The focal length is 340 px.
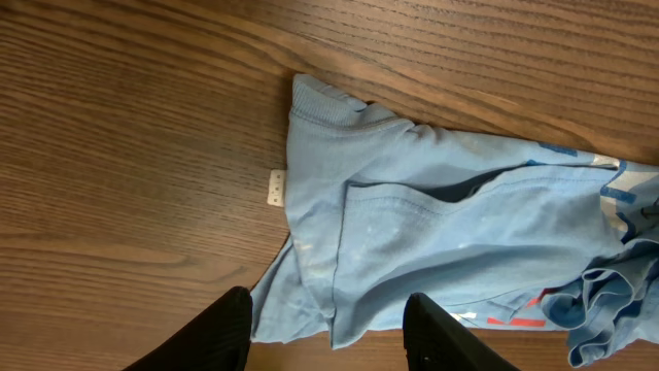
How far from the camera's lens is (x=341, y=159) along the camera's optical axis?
20.2 centimetres

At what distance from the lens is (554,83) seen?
0.199 metres

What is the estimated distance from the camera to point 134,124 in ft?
0.616

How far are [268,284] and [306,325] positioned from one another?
0.161 feet

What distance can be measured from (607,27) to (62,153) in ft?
1.046

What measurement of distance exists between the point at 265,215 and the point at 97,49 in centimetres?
13.0

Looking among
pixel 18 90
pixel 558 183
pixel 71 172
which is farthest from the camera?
pixel 558 183

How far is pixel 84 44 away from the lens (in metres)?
0.167

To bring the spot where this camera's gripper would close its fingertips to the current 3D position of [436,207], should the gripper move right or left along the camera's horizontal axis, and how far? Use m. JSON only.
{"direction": "right", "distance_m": 0.068}

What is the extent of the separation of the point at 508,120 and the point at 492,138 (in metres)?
0.016

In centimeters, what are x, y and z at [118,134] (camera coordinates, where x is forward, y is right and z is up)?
(19.0, -12.1, 3.0)

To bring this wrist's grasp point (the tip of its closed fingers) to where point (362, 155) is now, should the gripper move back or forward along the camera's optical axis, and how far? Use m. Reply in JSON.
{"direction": "forward", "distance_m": 0.106}

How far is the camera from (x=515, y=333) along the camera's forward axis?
31.6cm

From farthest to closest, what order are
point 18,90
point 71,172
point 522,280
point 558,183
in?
point 522,280
point 558,183
point 71,172
point 18,90

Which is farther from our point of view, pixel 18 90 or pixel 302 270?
pixel 302 270

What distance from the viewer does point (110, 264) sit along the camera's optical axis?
0.233 meters

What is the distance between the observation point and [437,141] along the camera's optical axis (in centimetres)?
19.6

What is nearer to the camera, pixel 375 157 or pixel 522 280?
pixel 375 157

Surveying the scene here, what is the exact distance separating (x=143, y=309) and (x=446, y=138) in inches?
10.00

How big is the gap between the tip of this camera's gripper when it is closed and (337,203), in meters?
0.122

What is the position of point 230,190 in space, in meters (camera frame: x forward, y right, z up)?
(0.214, -0.064, -0.002)

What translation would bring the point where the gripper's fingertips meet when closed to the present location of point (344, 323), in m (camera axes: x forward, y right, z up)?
(0.169, 0.012, -0.074)

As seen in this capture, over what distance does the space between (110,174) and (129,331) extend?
143 millimetres

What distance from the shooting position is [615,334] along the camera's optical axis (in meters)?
0.276

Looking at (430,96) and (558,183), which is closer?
(430,96)

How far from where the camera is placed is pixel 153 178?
0.205 metres

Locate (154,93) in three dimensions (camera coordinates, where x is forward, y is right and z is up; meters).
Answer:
(0.181, -0.095, 0.051)
